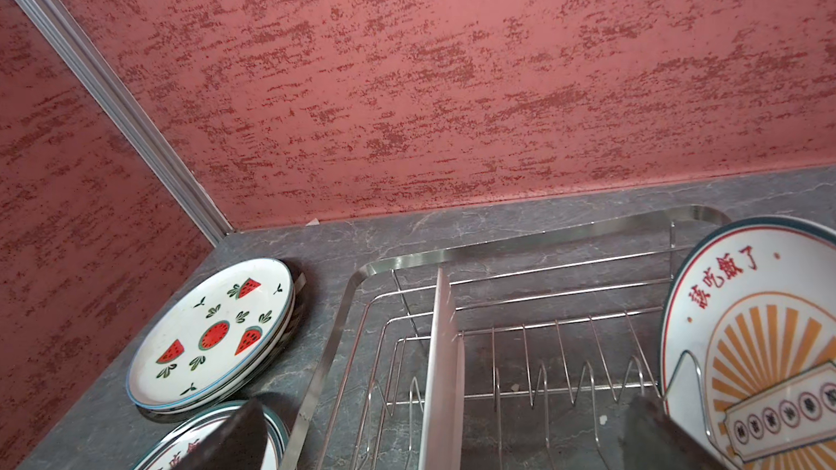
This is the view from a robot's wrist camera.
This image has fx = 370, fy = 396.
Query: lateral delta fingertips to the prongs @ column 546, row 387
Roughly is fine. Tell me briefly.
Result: Roughly 10 centimeters right for the prongs @ column 546, row 387.
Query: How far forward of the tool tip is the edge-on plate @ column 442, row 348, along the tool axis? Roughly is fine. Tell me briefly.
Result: 8 centimeters forward.
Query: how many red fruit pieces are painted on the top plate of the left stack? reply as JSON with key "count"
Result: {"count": 4}
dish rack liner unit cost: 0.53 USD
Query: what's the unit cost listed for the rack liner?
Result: 0.53 USD
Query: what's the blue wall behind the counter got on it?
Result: The wall isn't blue, it's pinkish red with darker red streaks.
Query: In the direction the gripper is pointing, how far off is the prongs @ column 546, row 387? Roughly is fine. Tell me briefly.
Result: 16 centimeters.
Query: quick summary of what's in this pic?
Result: A metal wire dish rack on a grey counter with decorated plates in and beside it, against pinkish-red walls.
